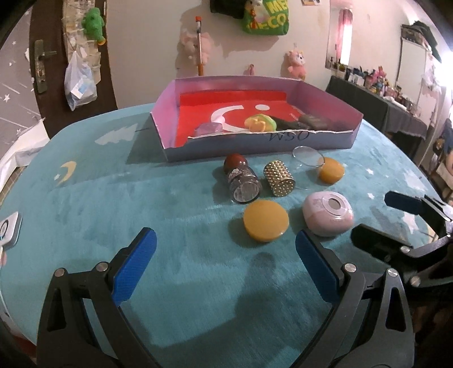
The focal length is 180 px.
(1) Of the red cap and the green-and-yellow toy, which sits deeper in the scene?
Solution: The green-and-yellow toy
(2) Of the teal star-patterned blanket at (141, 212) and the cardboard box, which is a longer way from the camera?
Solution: The cardboard box
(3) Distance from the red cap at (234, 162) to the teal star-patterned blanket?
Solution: Approx. 10.5 centimeters
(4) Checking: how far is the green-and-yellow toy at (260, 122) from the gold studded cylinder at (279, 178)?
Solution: Approx. 9.8 centimeters
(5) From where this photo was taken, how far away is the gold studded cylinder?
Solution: Approx. 16.1 centimeters
